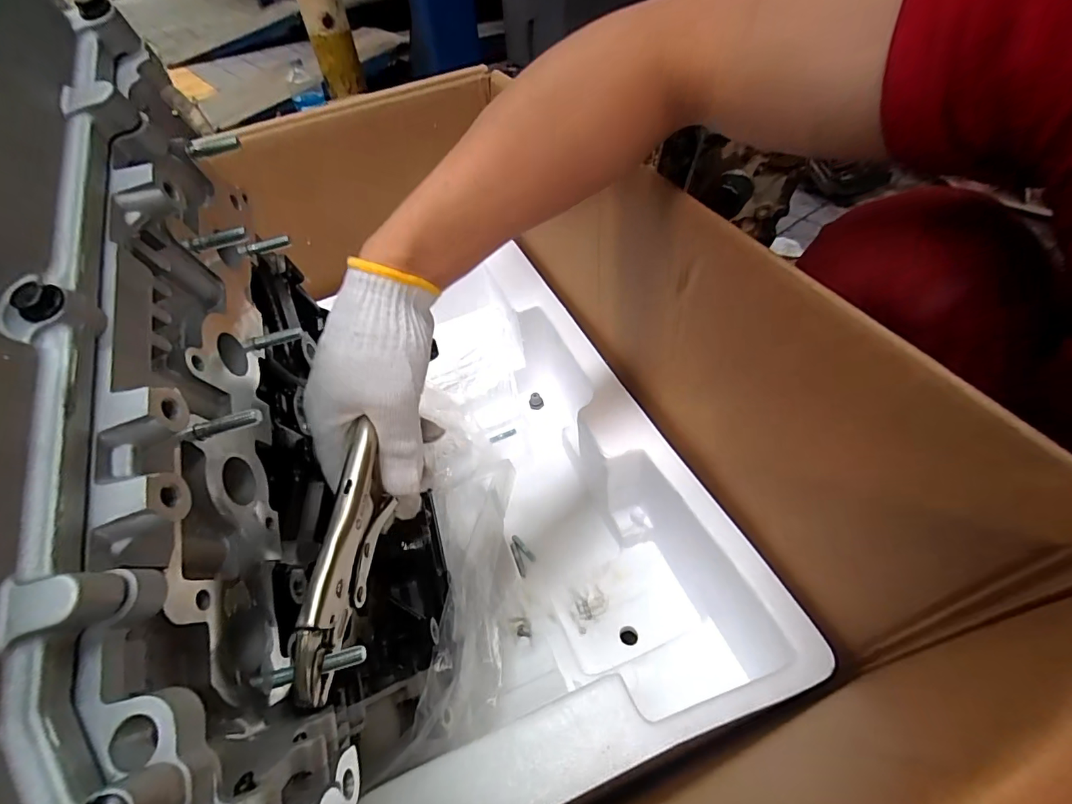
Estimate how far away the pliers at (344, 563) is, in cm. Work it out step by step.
Opposite edges: (377, 440), (298, 706)
Physical size across the line of sight ≈ 15.8 cm
Size in pixels = √((377 − 298)² + (706 − 440)²) = 277 px
Focal length ≈ 450 px
Distance = focal length × physical size ÷ size in pixels = 450 × 15.8 ÷ 277 = 25.7 cm
